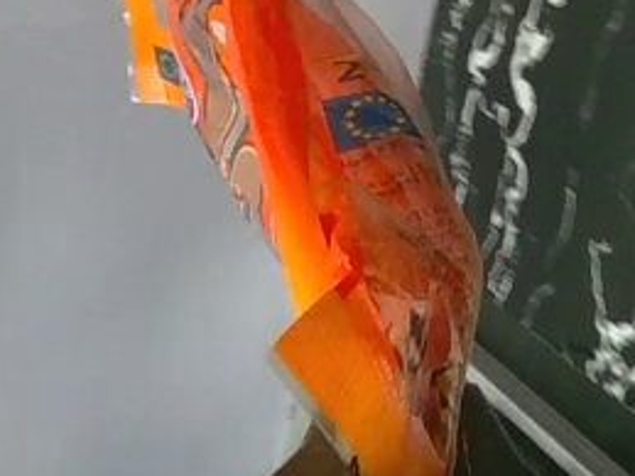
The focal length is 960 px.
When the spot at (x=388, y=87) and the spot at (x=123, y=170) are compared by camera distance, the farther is the spot at (x=123, y=170).
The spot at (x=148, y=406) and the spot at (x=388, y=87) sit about 609 mm from each other.
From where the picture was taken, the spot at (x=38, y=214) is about 617 mm away.
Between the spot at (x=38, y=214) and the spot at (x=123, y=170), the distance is 59 mm.
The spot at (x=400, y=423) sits 107 mm from the camera.
